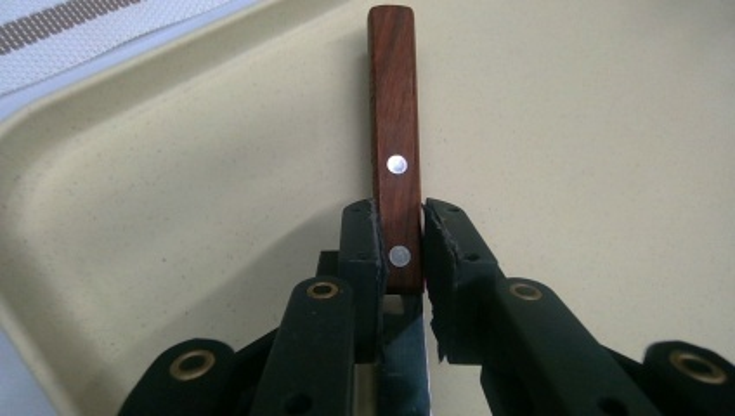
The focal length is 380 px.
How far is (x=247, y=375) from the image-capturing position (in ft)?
0.203

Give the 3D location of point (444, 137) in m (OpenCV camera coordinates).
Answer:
(0.028, -0.026, 0.138)

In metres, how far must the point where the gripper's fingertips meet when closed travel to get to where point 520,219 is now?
0.049

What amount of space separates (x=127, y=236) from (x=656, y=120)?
211mm

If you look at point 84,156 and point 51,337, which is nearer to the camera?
point 51,337

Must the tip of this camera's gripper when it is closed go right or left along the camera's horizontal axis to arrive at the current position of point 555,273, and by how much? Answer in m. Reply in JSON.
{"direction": "right", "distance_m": 0.054}

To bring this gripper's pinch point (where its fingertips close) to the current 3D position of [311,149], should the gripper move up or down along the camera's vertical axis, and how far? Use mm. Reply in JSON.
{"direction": "up", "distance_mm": 27}

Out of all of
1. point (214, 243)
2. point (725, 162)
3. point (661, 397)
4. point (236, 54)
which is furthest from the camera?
point (725, 162)

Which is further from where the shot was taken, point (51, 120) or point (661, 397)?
point (51, 120)

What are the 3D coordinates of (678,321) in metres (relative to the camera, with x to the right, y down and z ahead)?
(0.109, 0.040, 0.131)

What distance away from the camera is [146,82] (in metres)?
0.116

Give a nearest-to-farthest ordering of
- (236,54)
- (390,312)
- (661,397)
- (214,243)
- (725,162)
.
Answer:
(661,397), (390,312), (214,243), (236,54), (725,162)

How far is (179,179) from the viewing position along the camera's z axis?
0.371 feet

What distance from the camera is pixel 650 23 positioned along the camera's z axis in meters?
0.192

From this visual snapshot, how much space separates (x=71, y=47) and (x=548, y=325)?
159mm

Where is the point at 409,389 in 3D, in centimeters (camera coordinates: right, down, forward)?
(0.9, 3.9, 8.0)

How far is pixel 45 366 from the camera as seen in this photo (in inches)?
3.21

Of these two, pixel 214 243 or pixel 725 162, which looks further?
pixel 725 162

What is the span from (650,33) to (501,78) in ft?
0.329

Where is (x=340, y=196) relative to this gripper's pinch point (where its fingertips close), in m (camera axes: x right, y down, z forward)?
(-0.018, -0.011, 0.008)

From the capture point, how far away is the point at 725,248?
148 millimetres

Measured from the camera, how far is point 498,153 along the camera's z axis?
0.141 m

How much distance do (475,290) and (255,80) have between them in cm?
10.3

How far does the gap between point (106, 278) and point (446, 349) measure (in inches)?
3.52

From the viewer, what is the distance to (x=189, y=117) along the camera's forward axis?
121mm

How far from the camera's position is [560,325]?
61 mm

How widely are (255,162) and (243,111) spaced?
0.019m
